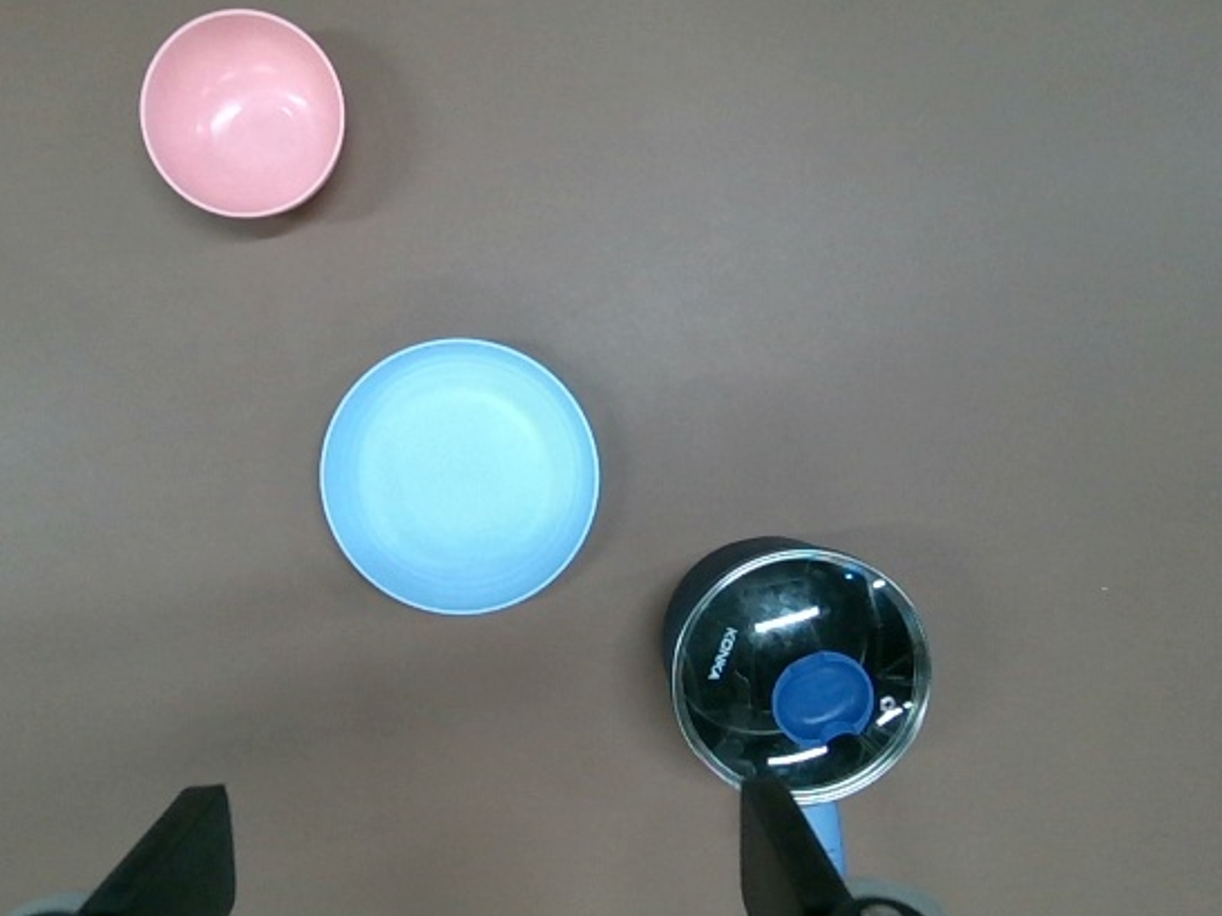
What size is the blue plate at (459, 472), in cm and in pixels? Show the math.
Actual span: about 20.0 cm
Opposite edges: (320, 478), (599, 478)
Apparent span = 599 - 320 = 279 px
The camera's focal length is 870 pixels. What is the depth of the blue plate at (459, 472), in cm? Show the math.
Depth = focal length * actual span / apparent span = 870 * 20.0 / 279 = 62.4 cm
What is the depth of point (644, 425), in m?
0.64
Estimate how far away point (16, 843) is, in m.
0.67
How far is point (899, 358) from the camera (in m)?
0.64
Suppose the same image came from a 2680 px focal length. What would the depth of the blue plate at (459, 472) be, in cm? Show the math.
Depth = focal length * actual span / apparent span = 2680 * 20.0 / 279 = 192.1 cm
